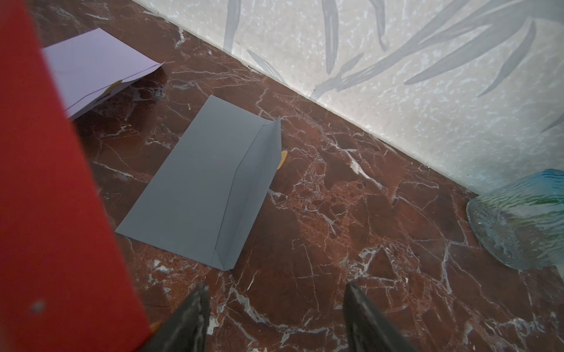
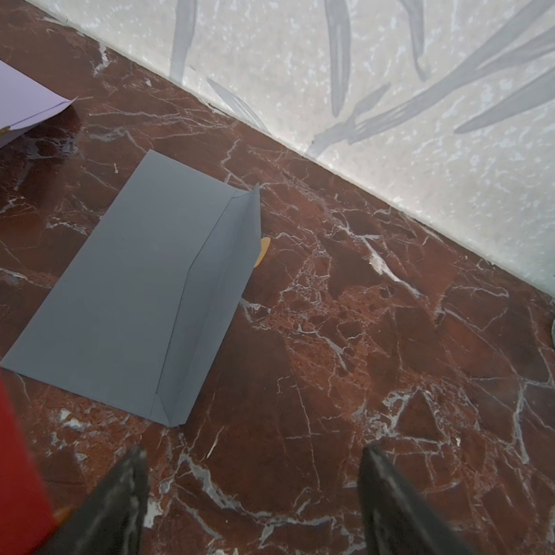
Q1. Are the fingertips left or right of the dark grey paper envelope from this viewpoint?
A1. right

